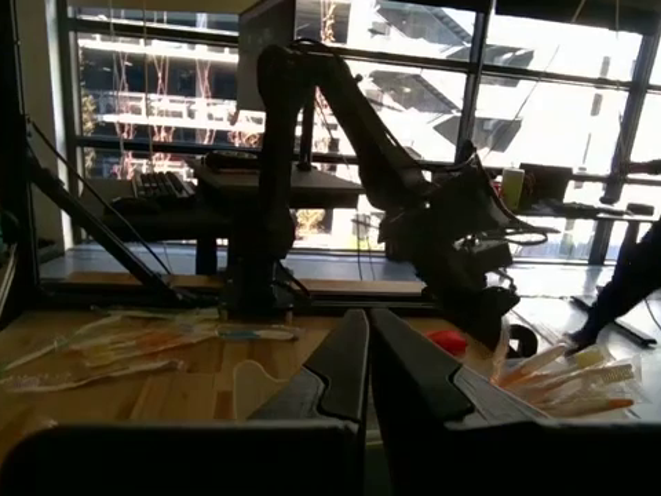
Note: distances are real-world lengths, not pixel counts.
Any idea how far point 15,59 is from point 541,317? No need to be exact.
approximately 3033 mm
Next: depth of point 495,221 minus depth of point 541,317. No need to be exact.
approximately -2415 mm
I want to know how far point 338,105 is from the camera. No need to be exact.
approximately 576 mm
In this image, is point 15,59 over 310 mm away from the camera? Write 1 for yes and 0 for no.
1
